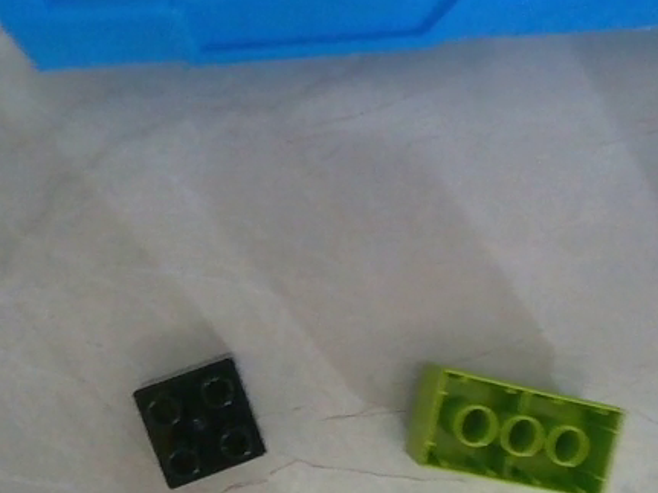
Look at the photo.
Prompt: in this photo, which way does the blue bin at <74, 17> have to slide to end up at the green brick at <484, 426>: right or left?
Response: Right.

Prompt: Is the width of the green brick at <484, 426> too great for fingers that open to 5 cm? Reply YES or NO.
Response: NO.

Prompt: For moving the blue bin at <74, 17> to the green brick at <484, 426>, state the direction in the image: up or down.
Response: Down.

